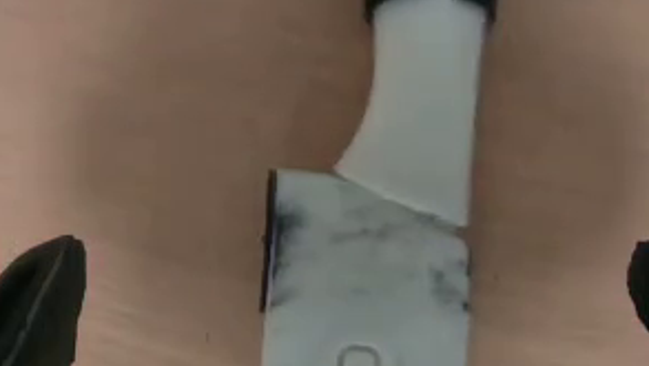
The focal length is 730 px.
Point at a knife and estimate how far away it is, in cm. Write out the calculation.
Location: (364, 245)
Edge pixels: (266, 260), (467, 278)
Apparent size = sqrt((467 - 266)**2 + (278 - 260)**2) = 202 px
Actual size ~ 4.7 cm
Distance from the camera = focal length * actual size / apparent size = 730 * 4.7 / 202 = 17.0 cm
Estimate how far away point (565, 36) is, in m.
0.179
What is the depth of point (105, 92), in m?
0.178
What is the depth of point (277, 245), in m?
0.168
